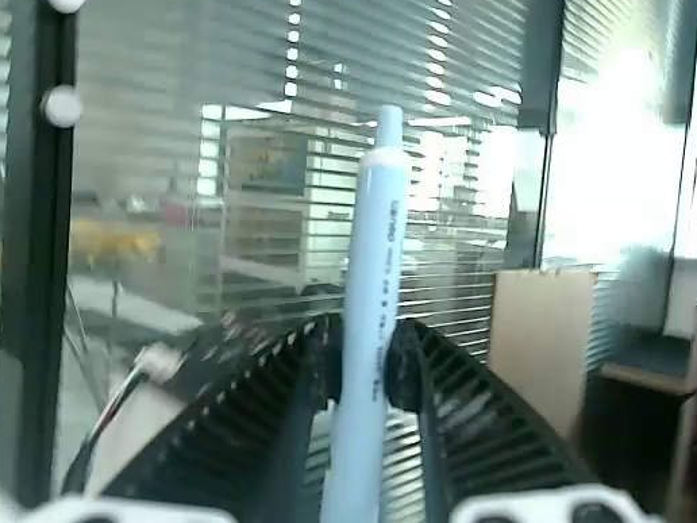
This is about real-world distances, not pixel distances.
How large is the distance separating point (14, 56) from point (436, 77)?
1.962 feet

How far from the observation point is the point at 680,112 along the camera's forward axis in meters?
1.706

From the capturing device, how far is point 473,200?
1.074m

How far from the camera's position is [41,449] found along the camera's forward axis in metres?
0.637

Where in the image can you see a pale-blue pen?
[380,229]

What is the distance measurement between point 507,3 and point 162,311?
788mm

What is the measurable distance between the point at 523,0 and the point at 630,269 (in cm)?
83.7

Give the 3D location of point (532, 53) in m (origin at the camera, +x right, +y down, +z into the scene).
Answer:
(0.350, -0.396, 1.128)

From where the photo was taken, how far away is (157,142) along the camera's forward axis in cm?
67.2

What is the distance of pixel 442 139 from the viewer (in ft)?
3.251

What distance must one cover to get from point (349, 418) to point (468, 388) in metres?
0.037

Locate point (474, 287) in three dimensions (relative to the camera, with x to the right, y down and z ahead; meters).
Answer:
(0.234, 0.048, 1.113)

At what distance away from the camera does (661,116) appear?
160.2cm

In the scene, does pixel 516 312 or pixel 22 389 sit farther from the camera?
pixel 516 312

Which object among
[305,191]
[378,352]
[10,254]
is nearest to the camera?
[378,352]

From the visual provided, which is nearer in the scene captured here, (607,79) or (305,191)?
(305,191)

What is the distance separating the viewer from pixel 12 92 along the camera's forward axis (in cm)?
57.0

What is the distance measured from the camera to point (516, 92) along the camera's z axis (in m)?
1.111
